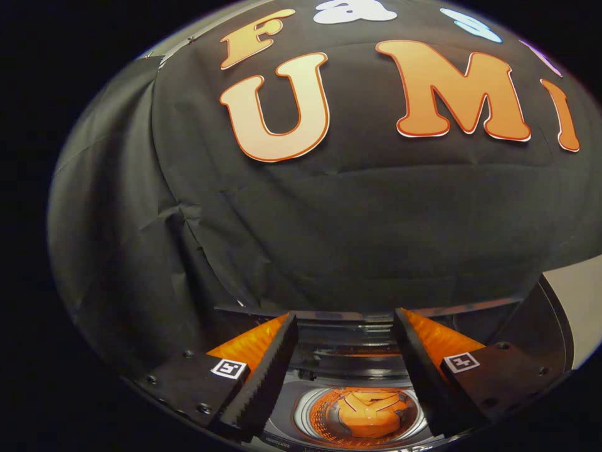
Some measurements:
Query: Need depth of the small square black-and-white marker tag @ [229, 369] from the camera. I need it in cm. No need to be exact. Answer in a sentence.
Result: The camera sees the small square black-and-white marker tag @ [229, 369] at a depth of 6 centimetres.
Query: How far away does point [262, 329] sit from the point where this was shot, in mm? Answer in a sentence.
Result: The camera is separated from point [262, 329] by 119 millimetres.
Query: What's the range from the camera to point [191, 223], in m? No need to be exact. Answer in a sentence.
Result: From the viewpoint of this photo, point [191, 223] is 0.63 metres away.
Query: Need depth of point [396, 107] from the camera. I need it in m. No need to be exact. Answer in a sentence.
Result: From the viewpoint of this photo, point [396, 107] is 0.33 metres away.
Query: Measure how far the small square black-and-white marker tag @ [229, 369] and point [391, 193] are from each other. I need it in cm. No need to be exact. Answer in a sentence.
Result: The distance separating the small square black-and-white marker tag @ [229, 369] and point [391, 193] is roughly 48 centimetres.
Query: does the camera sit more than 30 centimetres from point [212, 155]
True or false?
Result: true
